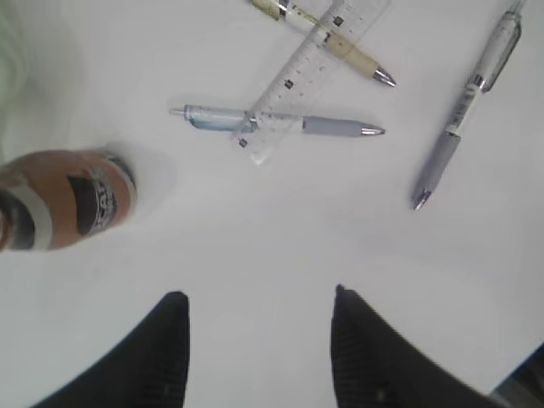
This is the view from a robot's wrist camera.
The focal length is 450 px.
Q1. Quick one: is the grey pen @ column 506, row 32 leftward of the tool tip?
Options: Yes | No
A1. No

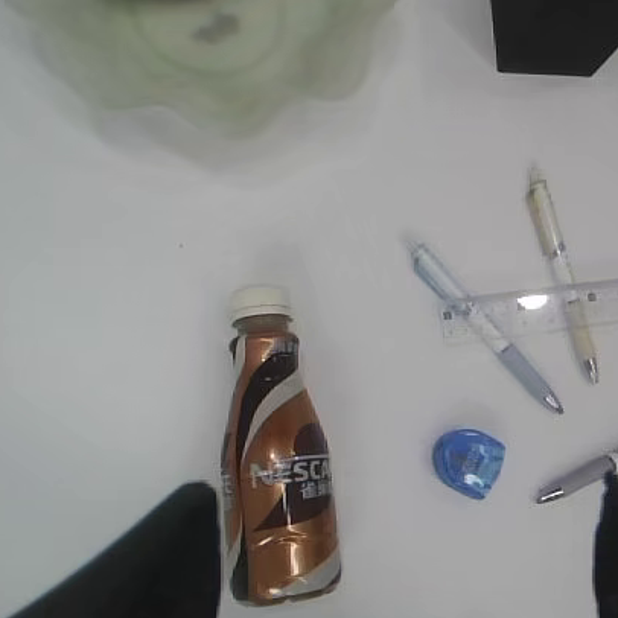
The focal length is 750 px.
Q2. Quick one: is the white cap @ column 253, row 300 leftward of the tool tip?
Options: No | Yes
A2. Yes

